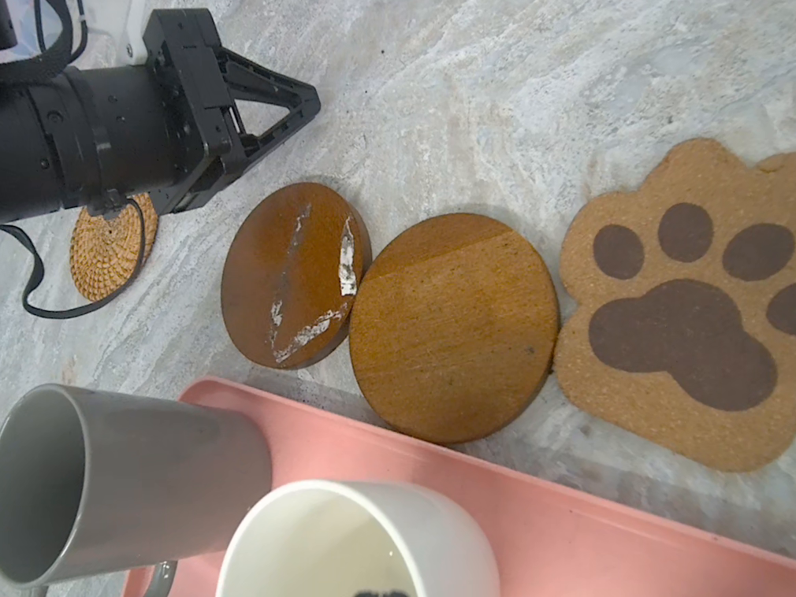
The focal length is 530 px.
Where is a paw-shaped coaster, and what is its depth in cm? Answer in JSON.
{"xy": [727, 290], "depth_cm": 21.0}
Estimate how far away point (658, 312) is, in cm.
22.1
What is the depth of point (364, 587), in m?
0.245
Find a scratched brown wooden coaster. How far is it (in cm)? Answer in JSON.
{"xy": [453, 316], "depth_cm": 26.3}
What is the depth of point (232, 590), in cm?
18.3
